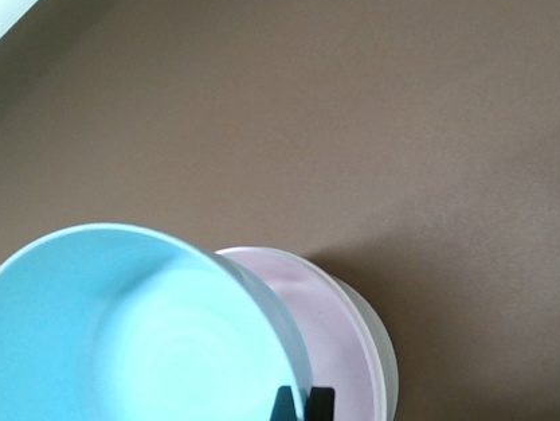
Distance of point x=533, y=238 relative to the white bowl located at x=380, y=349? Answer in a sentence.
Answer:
The white bowl located at x=380, y=349 and point x=533, y=238 are 7.9 cm apart.
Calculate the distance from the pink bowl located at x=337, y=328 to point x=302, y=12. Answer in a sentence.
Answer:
In the real scene, the pink bowl located at x=337, y=328 and point x=302, y=12 are separated by 16.5 cm, point to point.
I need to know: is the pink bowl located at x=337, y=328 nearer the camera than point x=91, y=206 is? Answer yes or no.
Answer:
Yes
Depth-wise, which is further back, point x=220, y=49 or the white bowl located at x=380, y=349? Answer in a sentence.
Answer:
Seen from the camera, of point x=220, y=49 and the white bowl located at x=380, y=349 the further one is point x=220, y=49.
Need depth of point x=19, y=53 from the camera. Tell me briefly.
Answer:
Point x=19, y=53 is at a depth of 41.5 cm.
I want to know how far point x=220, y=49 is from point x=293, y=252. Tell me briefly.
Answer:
The Euclidean distance from point x=220, y=49 to point x=293, y=252 measures 12.7 cm.
